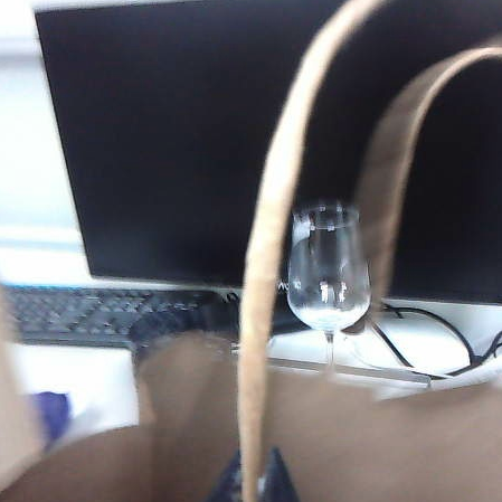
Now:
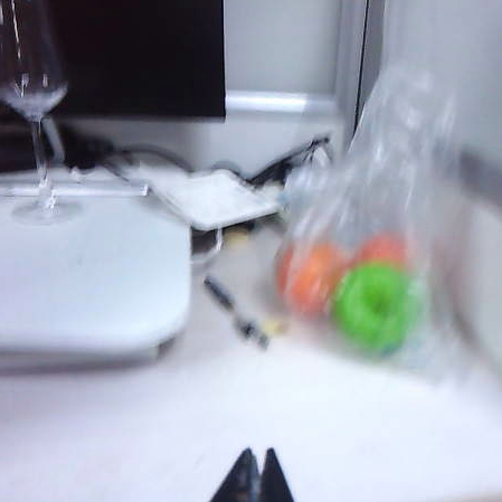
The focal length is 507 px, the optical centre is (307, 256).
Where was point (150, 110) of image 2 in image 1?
[436, 292]
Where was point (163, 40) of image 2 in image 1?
[463, 226]
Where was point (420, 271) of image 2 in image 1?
out of view
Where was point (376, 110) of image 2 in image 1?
out of view
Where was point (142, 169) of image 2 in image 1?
[413, 334]
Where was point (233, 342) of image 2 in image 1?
out of view
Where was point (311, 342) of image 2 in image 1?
out of view
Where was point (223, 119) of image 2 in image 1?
out of view
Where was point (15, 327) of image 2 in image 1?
out of view
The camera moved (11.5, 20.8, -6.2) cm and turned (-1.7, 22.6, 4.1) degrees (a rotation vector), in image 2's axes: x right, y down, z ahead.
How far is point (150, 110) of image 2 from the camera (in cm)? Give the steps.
In image 1: (436, 292)
Lens distortion: small
With the camera's turn undone = (436, 292) rotated by (1.7, -22.6, -4.1) degrees = (235, 274)
Disparity in y = 274 - 110 = 164 px
Pixels from centre = 274 - 256 = 18 px
Depth = (focal length * move down - pixels from centre * move ahead) / disparity = (507 * 20.8 - 18 * (-6.2)) / 164 = (10545.6 - (-111.6)) / 164 = 10657.2 / 164 = 65.0 cm
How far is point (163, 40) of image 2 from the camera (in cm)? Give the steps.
In image 1: (463, 226)
Lens distortion: small
With the camera's turn undone = (463, 226) rotated by (1.7, -22.6, -4.1) degrees = (256, 209)
Disparity in y = 209 - 40 = 169 px
Pixels from centre = 209 - 256 = -47 px
Depth = (focal length * move down - pixels from centre * move ahead) / disparity = (507 * 20.8 - (-47) * (-6.2)) / 169 = (10545.6 - 291.4) / 169 = 10254.2 / 169 = 60.7 cm
